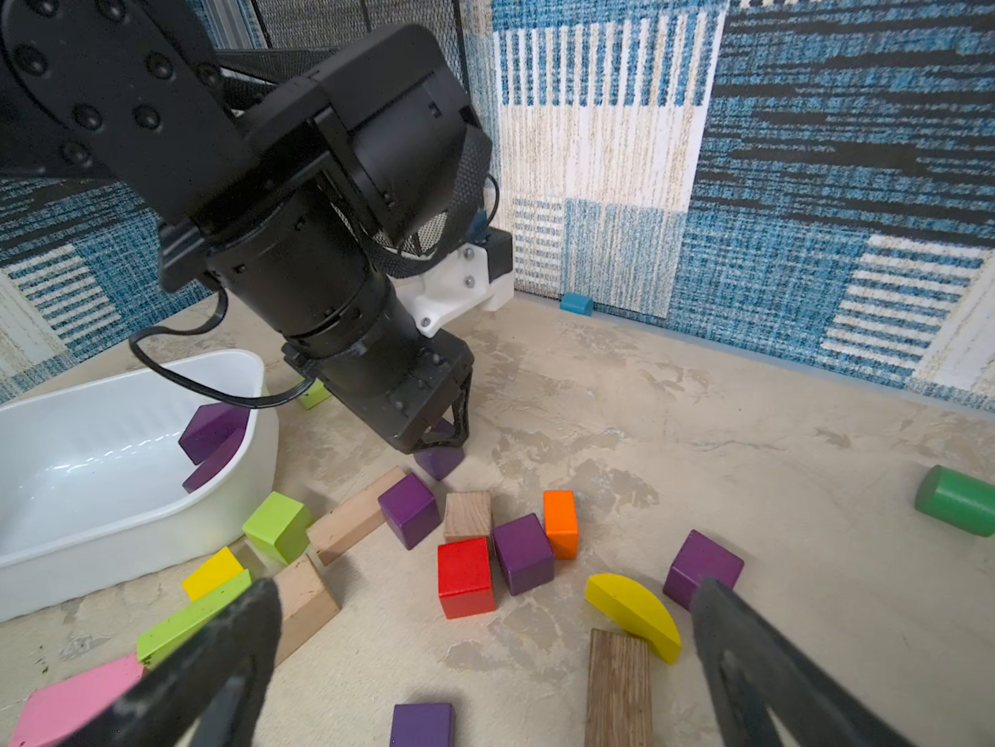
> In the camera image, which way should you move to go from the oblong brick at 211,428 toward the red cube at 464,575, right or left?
right
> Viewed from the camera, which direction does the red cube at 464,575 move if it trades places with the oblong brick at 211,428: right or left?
left
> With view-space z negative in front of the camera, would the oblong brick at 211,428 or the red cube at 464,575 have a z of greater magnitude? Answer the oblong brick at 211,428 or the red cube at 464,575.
the oblong brick
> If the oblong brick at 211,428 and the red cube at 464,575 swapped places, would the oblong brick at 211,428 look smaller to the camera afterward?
no
